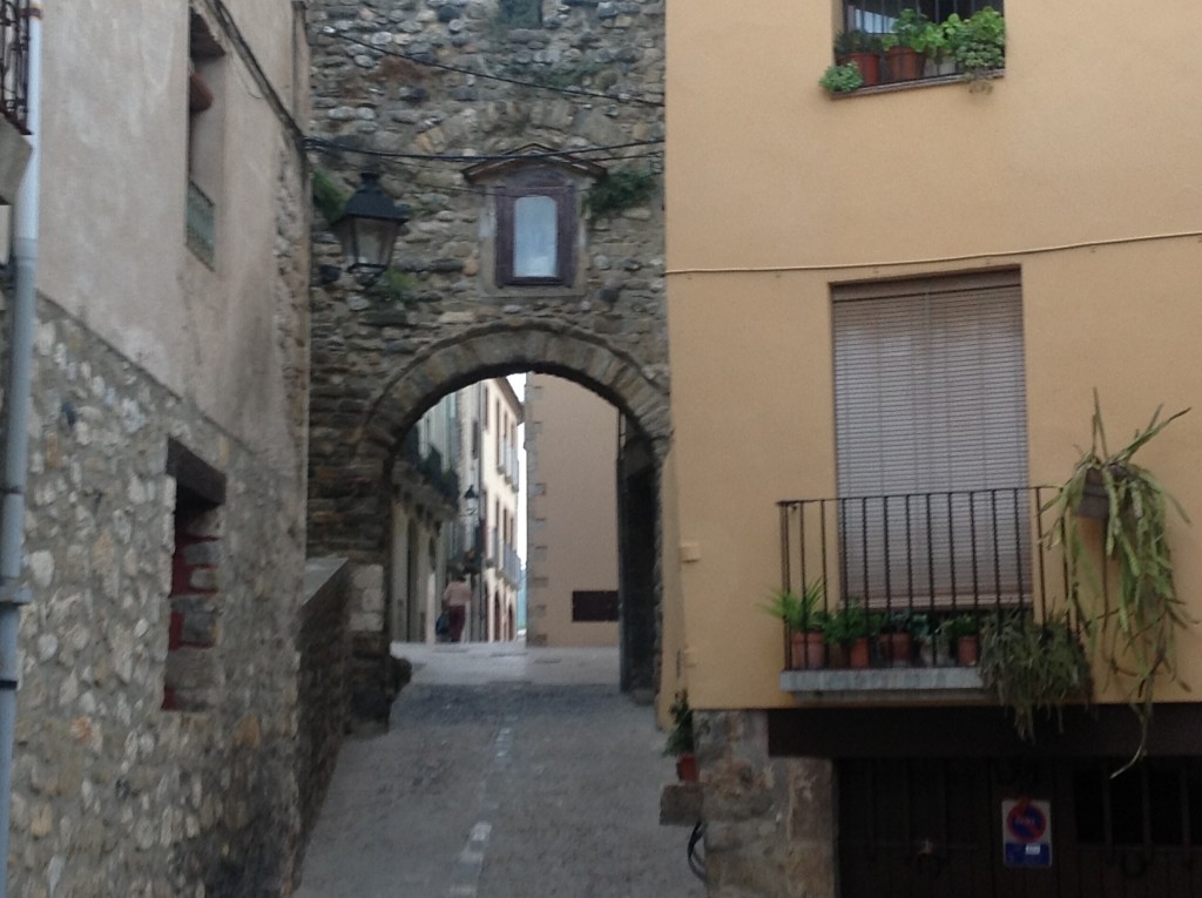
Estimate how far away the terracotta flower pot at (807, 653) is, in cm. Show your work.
Edge pixels: (808, 631), (808, 669)
Actual size ≈ 15.8 cm
Size in the image = 669 - 631 = 38 px
Focal length ≈ 1800 px
Distance = focal length × actual size / size in the image = 1800 × 15.8 / 38 = 748.4 cm
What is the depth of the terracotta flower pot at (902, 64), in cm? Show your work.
Edge pixels: (886, 64), (924, 64)
Actual size ≈ 17.3 cm
Size in the image = 924 - 886 = 38 px
Distance = focal length × actual size / size in the image = 1800 × 17.3 / 38 = 819.5 cm
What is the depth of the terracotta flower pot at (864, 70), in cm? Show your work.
Edge pixels: (864, 52), (864, 87)
Actual size ≈ 16.0 cm
Size in the image = 87 - 52 = 35 px
Distance = focal length × actual size / size in the image = 1800 × 16.0 / 35 = 822.9 cm
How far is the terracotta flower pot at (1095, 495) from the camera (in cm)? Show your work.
Edge pixels: (1099, 471), (1088, 519)
Actual size ≈ 19.8 cm
Size in the image = √((1099 - 1088)² + (519 - 471)²) = 49 px
Distance = focal length × actual size / size in the image = 1800 × 19.8 / 49 = 727.3 cm
